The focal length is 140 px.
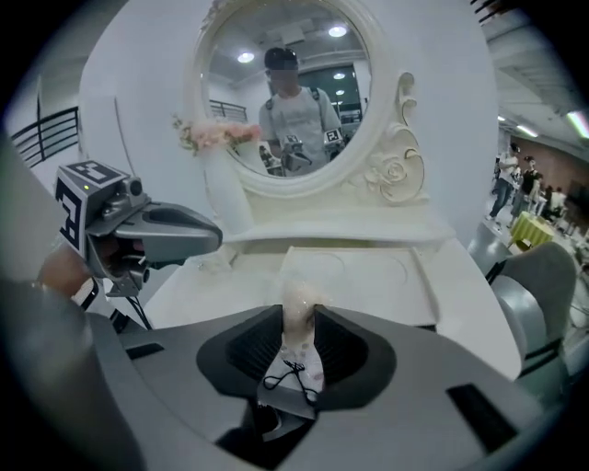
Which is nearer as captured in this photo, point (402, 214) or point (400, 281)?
point (400, 281)

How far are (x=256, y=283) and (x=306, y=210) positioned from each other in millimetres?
233

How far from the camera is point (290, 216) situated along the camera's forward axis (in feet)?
1.247

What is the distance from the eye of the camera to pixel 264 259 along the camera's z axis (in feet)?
1.281

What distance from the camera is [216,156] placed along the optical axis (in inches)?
10.85

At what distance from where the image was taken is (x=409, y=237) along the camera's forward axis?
22.0 cm

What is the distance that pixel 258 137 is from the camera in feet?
1.171

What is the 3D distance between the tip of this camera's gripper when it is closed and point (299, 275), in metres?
0.119

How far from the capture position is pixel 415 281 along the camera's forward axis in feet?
0.525

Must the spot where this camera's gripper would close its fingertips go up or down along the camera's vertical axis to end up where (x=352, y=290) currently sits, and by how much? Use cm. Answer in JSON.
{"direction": "down", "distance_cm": 2.3}

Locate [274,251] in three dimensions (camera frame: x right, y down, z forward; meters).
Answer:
(-0.069, 0.045, 0.411)

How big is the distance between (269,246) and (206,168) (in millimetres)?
284

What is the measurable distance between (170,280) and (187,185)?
386 millimetres

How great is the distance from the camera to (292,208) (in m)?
0.388

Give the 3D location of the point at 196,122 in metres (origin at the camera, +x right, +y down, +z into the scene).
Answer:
(-0.226, -0.255, 0.217)

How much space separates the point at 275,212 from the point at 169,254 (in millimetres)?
325

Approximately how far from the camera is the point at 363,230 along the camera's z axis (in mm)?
266

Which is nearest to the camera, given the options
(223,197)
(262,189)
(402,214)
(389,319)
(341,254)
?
(389,319)

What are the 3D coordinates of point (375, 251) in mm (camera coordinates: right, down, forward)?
(138, 26, 225)

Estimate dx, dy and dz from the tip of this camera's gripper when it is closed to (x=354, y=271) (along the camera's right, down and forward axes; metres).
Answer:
(0.097, 0.002, 0.099)

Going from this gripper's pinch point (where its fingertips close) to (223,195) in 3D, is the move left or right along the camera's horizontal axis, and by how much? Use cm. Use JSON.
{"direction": "left", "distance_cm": 18.1}

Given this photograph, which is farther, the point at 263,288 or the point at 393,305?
the point at 263,288

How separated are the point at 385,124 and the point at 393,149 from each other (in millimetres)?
56

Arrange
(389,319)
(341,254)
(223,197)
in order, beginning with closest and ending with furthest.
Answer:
(389,319), (341,254), (223,197)

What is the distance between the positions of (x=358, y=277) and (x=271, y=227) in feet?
0.783

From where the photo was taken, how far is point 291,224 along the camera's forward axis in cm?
34.6

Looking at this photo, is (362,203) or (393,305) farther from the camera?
(362,203)
